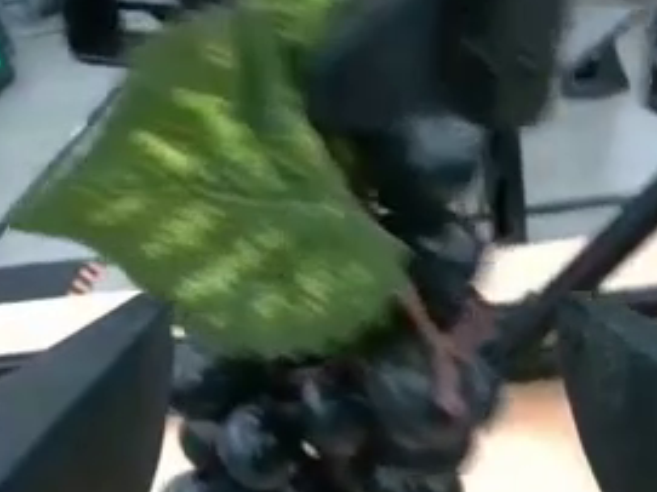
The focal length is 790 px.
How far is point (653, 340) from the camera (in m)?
0.088
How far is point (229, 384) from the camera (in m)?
0.155
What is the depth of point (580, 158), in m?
2.780
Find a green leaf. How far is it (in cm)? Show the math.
Position in the image: (202, 192)
Edges: (114, 104), (385, 308)
Apparent span = √((385 - 114)² + (308 - 104)²) = 339 px
Real span ≈ 5.2 cm
Distance from the camera = focal length × real span / apparent span = 790 × 5.2 / 339 = 12.1 cm
